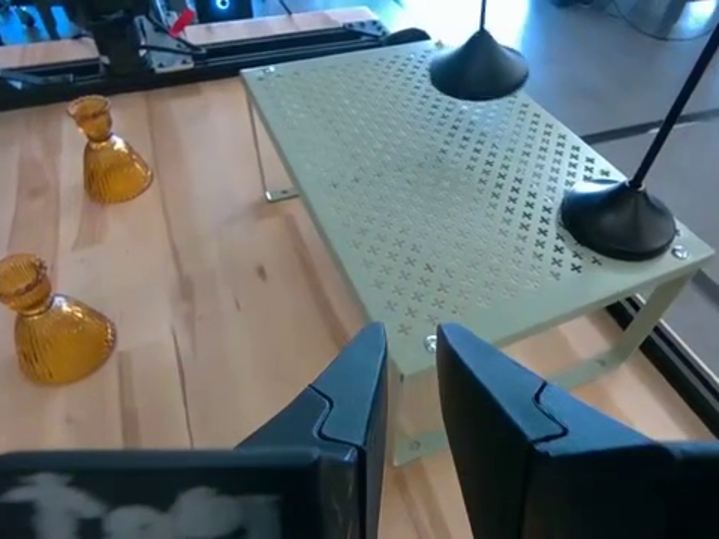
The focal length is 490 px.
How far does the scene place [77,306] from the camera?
1.236 ft

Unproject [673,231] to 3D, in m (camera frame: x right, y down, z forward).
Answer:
(0.190, -0.023, 0.286)

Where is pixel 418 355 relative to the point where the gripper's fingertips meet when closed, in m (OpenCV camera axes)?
(0.015, 0.024, 0.131)

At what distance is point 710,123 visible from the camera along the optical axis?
2252 millimetres

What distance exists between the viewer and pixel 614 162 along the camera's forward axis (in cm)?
202.7

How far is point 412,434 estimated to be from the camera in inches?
13.82

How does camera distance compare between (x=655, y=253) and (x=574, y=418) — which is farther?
(x=655, y=253)

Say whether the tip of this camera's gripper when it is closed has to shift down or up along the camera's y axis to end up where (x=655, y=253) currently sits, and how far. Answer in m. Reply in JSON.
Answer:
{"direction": "up", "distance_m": 0.027}

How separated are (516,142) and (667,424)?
242 millimetres

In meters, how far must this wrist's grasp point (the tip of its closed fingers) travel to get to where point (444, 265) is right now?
0.17

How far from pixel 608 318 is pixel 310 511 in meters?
0.45

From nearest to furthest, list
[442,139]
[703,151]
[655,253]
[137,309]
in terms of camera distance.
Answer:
1. [655,253]
2. [442,139]
3. [137,309]
4. [703,151]

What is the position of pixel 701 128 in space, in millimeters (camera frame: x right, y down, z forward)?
(1624, -671, 2231)

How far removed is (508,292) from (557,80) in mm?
2640

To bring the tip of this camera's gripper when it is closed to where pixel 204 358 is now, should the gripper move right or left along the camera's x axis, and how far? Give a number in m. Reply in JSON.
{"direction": "left", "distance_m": 0.137}

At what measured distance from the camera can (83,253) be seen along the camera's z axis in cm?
46.2

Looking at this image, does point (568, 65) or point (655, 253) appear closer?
point (655, 253)

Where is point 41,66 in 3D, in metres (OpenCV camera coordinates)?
(-0.424, -0.271, 0.656)

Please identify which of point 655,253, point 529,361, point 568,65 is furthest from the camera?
point 568,65

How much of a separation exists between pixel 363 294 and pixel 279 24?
672mm

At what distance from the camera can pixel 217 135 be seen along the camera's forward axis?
0.59 metres

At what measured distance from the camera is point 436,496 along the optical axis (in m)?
0.32

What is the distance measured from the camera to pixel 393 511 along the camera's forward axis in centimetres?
31.8

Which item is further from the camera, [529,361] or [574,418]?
[529,361]

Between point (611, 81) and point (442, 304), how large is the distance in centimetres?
279.9

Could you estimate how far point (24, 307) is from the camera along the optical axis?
33.7 centimetres

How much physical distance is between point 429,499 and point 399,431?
1.95 inches
